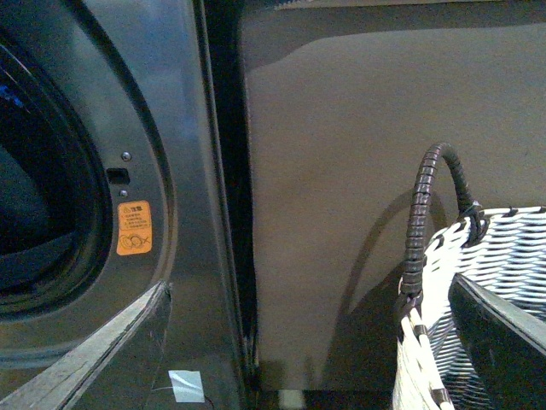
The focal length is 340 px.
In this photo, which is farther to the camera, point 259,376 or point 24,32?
point 259,376

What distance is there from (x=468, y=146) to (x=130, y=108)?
29.2 cm

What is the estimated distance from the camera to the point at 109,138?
0.951 feet

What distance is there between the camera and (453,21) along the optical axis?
254 millimetres

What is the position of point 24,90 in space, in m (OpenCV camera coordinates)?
(-0.205, -0.097, 0.277)

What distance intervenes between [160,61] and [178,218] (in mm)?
139

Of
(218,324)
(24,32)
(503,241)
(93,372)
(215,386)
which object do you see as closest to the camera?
(93,372)

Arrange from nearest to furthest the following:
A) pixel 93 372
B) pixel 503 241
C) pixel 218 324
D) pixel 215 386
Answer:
pixel 93 372 → pixel 503 241 → pixel 218 324 → pixel 215 386

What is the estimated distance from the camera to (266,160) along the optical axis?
0.316 m

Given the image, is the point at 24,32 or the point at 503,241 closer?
the point at 24,32

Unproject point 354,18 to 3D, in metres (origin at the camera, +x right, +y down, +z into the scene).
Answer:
(0.061, -0.144, 0.255)

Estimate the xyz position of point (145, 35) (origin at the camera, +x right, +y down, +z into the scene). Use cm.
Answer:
(-9.3, -12.6, 24.5)

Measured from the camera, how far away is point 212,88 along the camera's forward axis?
275 millimetres

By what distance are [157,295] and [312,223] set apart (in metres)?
0.265

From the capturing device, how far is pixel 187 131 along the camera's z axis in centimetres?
28.2

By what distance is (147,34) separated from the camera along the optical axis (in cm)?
24.5

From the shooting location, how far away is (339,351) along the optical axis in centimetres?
43.7

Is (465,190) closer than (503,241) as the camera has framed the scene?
Yes

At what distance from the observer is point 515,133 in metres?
0.293

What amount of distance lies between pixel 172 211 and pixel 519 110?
31.7 cm

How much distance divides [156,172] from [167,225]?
0.057m

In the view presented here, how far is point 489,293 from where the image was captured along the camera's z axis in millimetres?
86

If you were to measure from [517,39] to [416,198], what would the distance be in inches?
6.65
